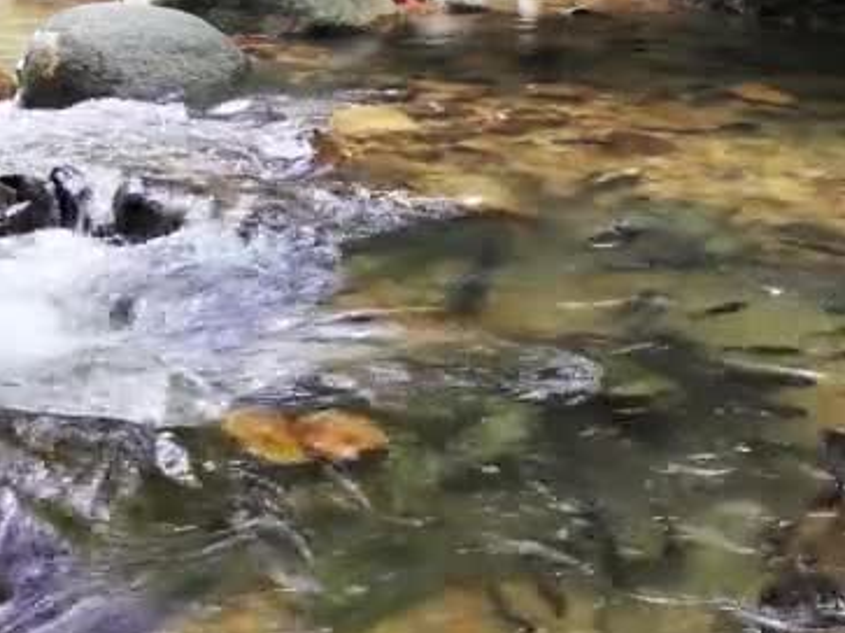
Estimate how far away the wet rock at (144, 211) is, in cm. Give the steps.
Edges: (112, 211), (185, 211)
Real span ≈ 30.1 cm
Span in the image = 185 - 112 = 73 px
Focal length ≈ 1280 px
Depth = focal length × real span / span in the image = 1280 × 30.1 / 73 = 527.8 cm
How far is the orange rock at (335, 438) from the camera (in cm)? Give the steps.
Edges: (297, 435), (387, 435)
Real span ≈ 23.2 cm
Span in the image = 387 - 297 = 90 px
Depth = focal length × real span / span in the image = 1280 × 23.2 / 90 = 330.0 cm
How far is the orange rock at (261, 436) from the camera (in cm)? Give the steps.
Edges: (221, 427), (308, 449)
Real span ≈ 23.0 cm
Span in the image = √((308 - 221)² + (449 - 427)²) = 90 px
Depth = focal length × real span / span in the image = 1280 × 23.0 / 90 = 327.1 cm
